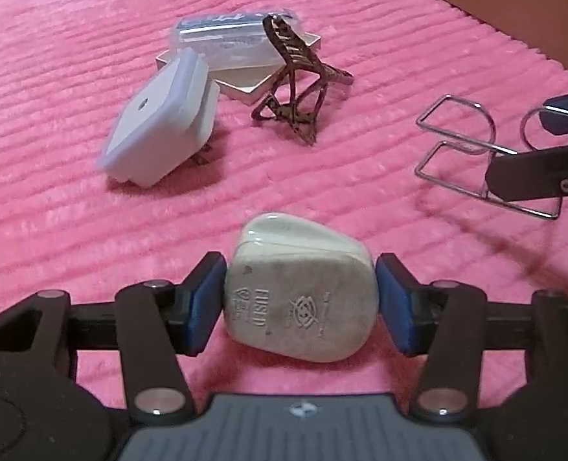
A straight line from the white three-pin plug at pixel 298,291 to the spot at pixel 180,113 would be 10.8 cm long.
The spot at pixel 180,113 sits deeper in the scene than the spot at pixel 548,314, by 12.3 cm.
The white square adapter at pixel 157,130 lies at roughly 21.0 cm from the camera.
